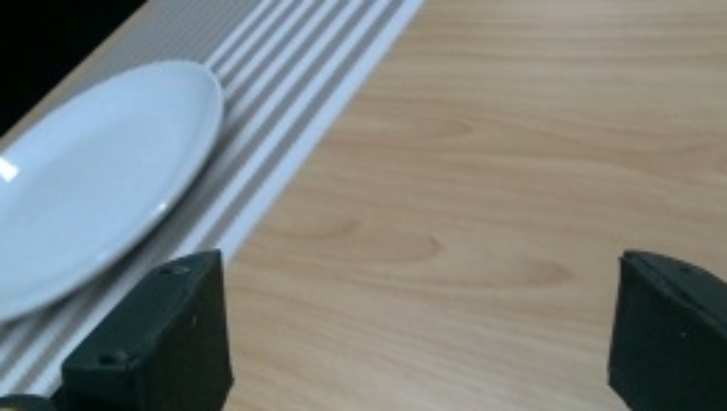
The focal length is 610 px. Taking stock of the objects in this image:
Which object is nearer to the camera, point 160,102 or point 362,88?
point 362,88

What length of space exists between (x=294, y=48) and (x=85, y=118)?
0.157 m

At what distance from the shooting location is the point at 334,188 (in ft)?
0.911

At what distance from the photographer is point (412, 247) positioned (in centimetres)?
23.3

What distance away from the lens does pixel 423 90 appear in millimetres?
301

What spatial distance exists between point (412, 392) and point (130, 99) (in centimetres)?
31.0

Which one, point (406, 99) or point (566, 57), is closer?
point (566, 57)

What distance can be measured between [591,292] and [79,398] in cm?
16.1

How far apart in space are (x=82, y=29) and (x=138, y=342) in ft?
2.415

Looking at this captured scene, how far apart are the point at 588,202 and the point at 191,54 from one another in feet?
1.071

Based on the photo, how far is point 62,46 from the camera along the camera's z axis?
2.336ft

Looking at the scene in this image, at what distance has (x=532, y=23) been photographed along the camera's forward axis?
11.90 inches

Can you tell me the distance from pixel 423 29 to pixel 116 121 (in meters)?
0.216

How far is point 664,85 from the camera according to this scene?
0.238 metres

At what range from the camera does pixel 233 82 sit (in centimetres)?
39.0

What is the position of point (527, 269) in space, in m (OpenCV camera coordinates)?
(0.056, 0.022, 0.205)

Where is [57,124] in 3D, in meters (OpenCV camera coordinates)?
(-0.211, -0.055, 0.426)

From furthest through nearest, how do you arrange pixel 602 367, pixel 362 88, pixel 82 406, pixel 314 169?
1. pixel 362 88
2. pixel 314 169
3. pixel 602 367
4. pixel 82 406

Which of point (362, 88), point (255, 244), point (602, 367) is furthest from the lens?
point (362, 88)

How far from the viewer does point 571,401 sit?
0.552ft

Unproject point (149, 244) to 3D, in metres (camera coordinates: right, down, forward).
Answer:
(-0.108, 0.020, 0.308)

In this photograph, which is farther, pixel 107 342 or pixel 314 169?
pixel 314 169

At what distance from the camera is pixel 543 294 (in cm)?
19.6
